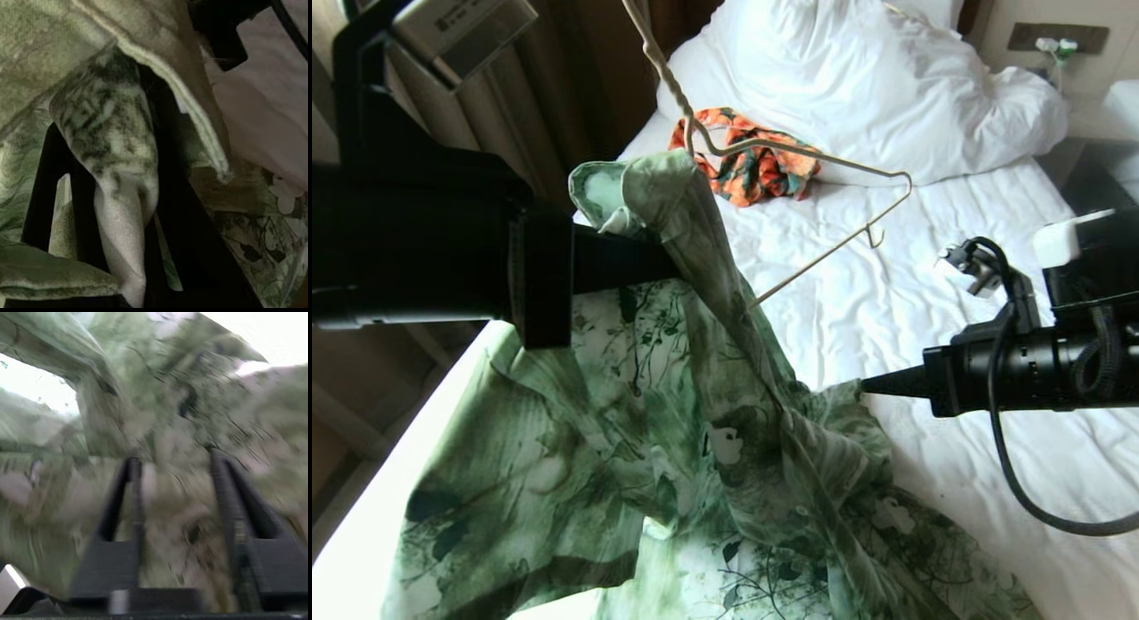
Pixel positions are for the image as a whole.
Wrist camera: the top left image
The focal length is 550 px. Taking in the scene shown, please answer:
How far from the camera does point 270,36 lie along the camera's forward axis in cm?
70.7

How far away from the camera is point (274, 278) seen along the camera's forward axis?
58.8 centimetres

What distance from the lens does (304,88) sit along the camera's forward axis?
69.9 cm

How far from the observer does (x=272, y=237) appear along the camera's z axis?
596mm

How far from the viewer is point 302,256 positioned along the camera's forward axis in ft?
2.027
